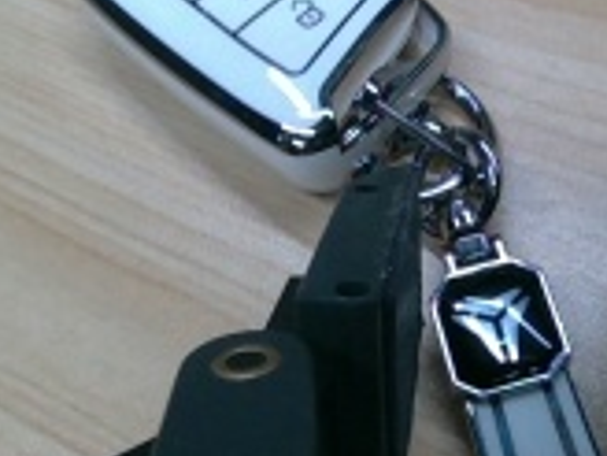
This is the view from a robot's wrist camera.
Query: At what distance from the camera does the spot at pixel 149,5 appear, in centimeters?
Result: about 13.2cm
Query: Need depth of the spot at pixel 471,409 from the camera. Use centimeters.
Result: about 9.8cm
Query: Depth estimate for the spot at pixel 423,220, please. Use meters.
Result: about 0.104m
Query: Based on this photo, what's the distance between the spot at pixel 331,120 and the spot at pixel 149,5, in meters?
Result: about 0.037m
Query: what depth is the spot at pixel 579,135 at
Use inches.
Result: about 4.9in
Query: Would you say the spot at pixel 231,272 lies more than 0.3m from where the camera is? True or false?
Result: false
